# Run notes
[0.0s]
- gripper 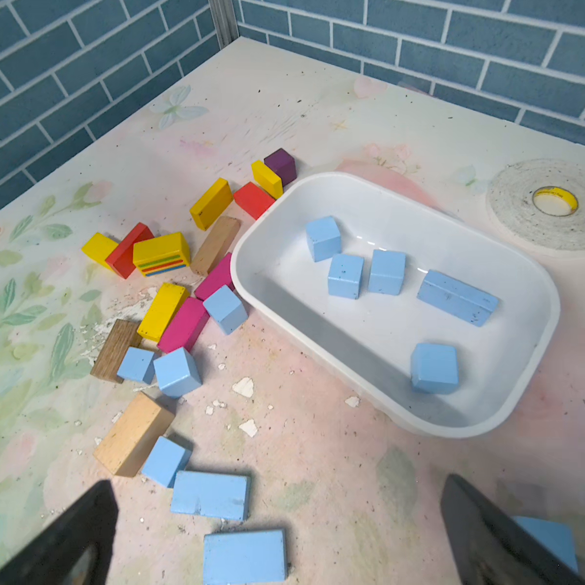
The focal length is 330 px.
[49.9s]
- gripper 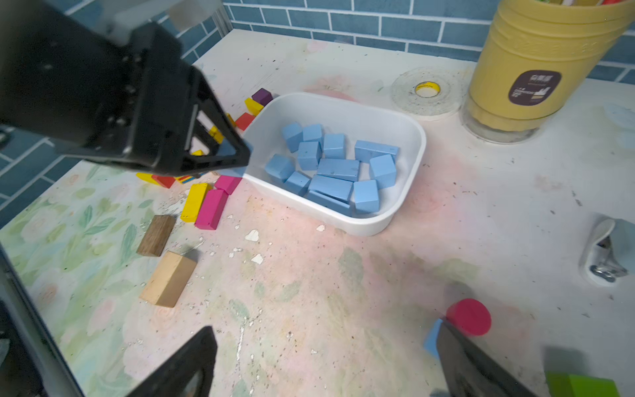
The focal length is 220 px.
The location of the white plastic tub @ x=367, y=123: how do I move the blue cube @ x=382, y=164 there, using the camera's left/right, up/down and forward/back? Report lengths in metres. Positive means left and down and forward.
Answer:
[+0.015, -0.063, +0.029]
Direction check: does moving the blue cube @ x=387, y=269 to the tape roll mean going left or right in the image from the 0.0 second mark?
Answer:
right
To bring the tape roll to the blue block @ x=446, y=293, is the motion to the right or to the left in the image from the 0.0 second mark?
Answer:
left
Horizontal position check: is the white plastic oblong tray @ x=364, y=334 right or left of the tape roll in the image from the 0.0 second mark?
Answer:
left
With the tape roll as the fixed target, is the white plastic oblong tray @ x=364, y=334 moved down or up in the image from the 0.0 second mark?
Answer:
up
